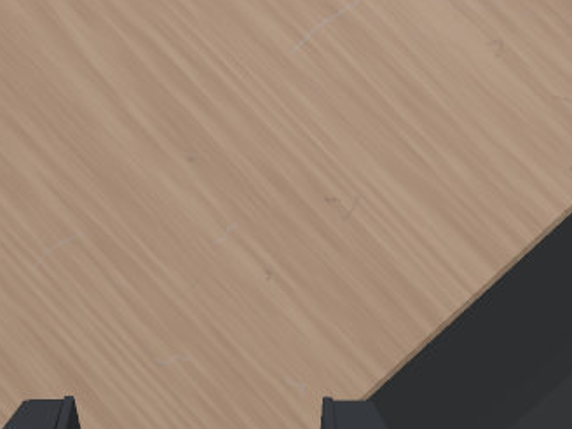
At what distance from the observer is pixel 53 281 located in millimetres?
265

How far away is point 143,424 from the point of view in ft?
0.853

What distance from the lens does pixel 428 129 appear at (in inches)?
9.70

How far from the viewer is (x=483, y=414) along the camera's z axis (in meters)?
1.062

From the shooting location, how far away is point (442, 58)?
24.6 cm

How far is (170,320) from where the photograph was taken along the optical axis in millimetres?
259
